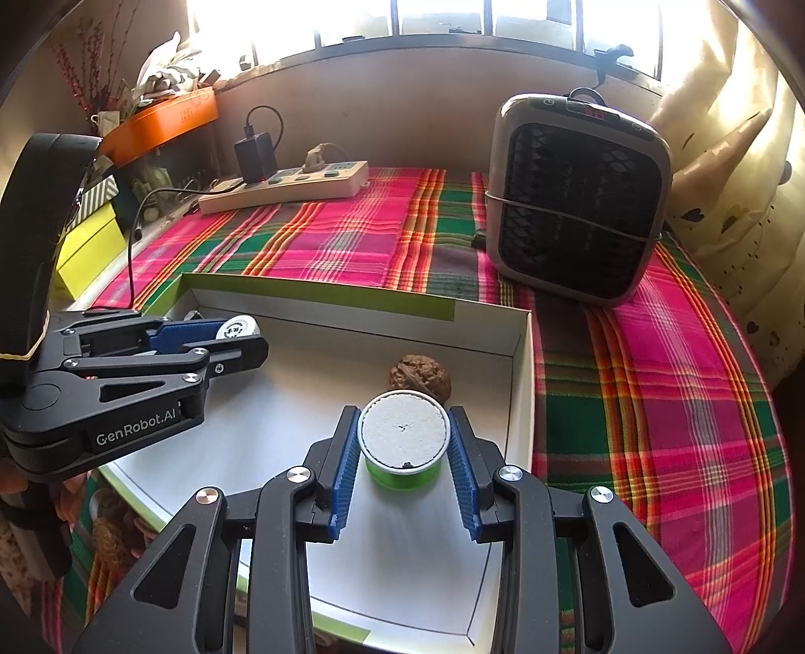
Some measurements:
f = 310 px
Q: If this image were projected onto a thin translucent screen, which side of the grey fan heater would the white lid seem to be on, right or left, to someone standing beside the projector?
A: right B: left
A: B: left
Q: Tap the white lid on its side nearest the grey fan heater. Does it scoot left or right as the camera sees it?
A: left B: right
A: A: left
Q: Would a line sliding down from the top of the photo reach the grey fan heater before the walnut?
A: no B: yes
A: B: yes
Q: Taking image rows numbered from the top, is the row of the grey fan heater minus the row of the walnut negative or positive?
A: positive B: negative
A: B: negative
